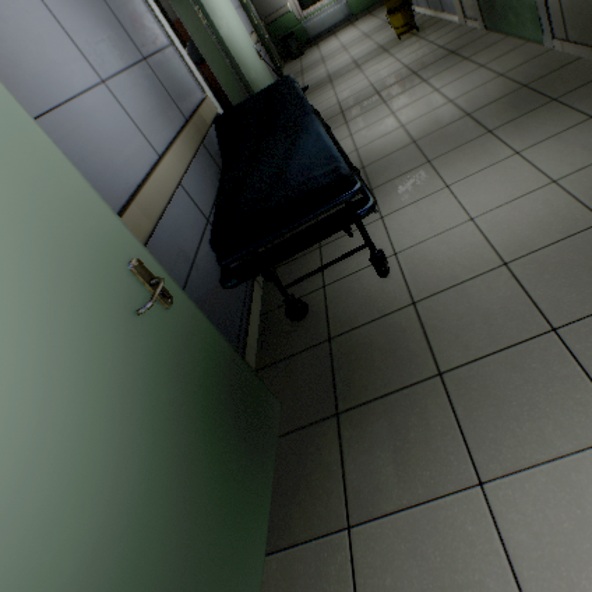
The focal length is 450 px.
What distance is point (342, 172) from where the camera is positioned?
6.49 feet

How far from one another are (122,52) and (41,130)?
5.57 ft

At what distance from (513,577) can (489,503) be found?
0.21 metres

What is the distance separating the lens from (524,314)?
1923mm

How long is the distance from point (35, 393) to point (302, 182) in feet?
4.54

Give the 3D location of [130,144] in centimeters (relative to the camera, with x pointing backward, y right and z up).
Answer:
(-242, -89, 83)

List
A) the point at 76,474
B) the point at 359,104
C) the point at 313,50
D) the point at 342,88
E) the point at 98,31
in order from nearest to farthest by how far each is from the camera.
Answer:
the point at 76,474 → the point at 98,31 → the point at 359,104 → the point at 342,88 → the point at 313,50

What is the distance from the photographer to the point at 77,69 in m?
2.24

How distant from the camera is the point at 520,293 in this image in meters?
2.01

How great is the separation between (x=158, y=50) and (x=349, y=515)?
3.42 meters

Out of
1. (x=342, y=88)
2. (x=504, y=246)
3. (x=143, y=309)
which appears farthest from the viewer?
(x=342, y=88)

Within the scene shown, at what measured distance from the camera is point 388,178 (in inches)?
139

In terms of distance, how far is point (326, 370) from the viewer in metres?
2.33

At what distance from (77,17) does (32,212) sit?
5.87 feet

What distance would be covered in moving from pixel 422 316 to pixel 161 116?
6.96 feet

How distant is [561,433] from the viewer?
4.96 ft

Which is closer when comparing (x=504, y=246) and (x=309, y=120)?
(x=504, y=246)

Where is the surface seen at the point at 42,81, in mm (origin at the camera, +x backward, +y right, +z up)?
(-1951, -1099, 943)

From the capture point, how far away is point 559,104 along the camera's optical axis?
119 inches

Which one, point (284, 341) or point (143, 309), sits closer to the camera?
point (143, 309)

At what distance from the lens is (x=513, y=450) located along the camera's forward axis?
156 centimetres

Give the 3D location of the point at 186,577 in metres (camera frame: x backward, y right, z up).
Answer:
(-1.40, -0.31, -0.81)

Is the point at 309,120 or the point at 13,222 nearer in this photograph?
the point at 13,222
